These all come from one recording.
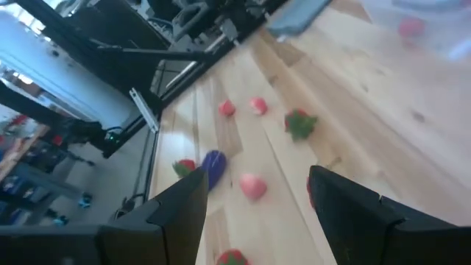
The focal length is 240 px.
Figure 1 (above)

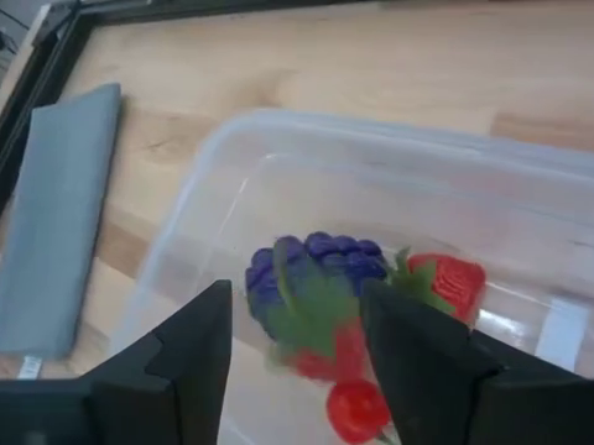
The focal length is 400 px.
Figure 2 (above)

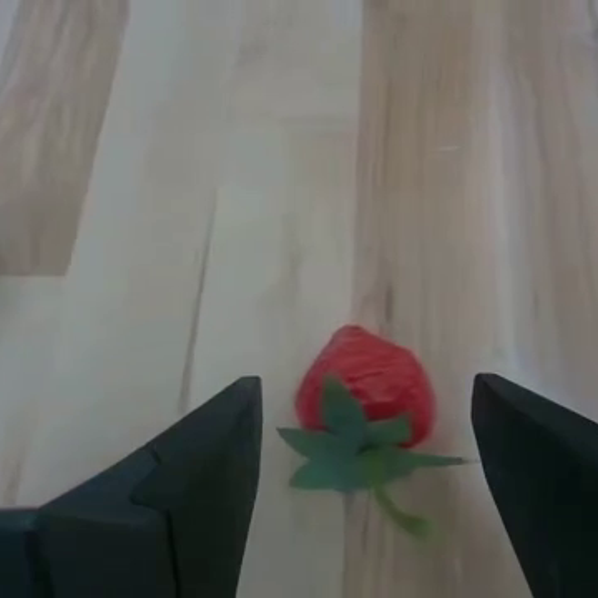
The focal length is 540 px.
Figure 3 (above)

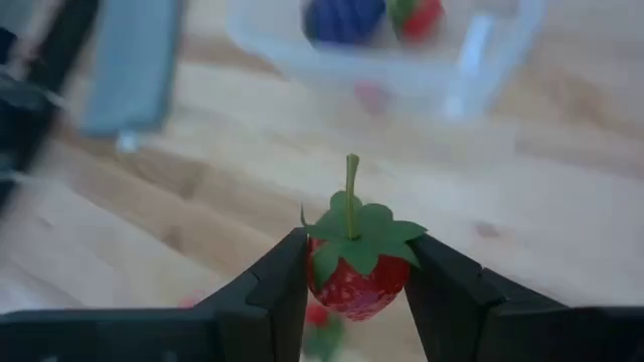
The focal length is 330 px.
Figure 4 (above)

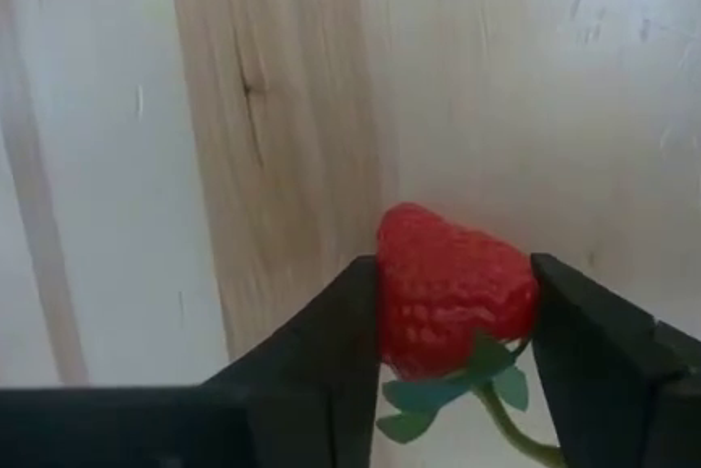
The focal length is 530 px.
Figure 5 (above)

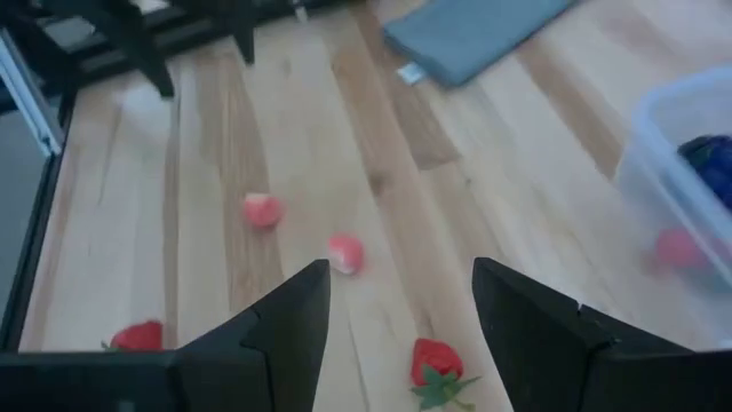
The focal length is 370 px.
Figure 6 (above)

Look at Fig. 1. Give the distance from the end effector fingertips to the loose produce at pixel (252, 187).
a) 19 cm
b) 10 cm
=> a
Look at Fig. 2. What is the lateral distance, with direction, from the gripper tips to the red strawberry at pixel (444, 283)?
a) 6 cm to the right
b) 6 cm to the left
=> a
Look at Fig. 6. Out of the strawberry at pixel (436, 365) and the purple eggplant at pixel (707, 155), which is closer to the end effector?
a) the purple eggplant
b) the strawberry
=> b
